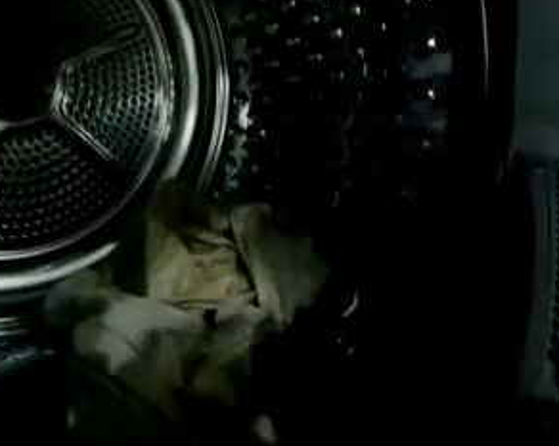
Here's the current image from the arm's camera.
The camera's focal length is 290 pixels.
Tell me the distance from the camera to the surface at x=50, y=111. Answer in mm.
247
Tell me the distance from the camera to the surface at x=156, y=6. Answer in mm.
308
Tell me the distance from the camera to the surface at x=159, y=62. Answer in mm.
345
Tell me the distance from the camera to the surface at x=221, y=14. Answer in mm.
358
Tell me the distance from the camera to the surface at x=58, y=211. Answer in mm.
283
